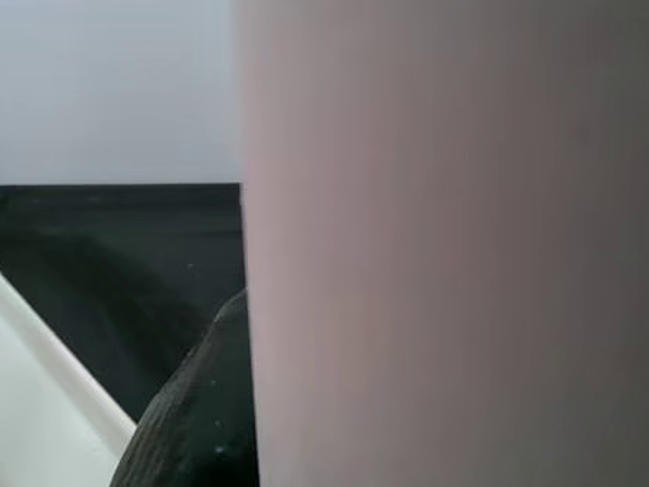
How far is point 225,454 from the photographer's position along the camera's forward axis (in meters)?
0.063

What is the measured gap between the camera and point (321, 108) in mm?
53

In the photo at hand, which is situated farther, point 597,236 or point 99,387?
point 99,387

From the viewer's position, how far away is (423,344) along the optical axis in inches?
2.13

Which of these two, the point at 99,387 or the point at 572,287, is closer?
the point at 572,287

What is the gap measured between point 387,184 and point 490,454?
0.028m

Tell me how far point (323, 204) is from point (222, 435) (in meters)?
0.027

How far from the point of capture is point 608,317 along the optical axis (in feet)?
0.167

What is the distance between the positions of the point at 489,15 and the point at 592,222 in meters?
0.019

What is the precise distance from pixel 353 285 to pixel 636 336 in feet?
0.085

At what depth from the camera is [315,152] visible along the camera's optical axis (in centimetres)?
5.5

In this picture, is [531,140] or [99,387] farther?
[99,387]

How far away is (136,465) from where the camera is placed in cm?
6.3

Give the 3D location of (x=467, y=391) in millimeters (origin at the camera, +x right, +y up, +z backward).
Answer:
(13, -14, -54)

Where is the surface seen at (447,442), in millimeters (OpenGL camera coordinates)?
(12, -19, -56)

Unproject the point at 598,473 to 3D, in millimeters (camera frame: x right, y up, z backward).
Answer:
(27, -22, -56)

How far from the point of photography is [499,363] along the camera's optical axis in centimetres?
5.3

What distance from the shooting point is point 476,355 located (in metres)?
0.053

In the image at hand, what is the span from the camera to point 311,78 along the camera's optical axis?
0.052m
